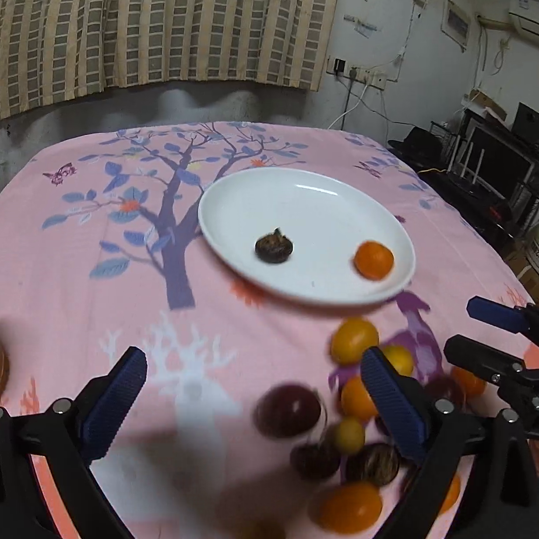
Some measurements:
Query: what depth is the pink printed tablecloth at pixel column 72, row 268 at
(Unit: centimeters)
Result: 23.4 centimeters, roughly.
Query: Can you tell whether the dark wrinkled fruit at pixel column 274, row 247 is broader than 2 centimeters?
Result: yes
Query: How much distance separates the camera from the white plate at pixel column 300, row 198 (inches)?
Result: 14.4 inches.
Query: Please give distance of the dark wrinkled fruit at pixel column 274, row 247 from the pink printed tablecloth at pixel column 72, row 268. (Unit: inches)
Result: I'd say 8.3 inches.
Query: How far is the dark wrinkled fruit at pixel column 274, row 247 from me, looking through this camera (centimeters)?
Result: About 26.2 centimeters from the camera.
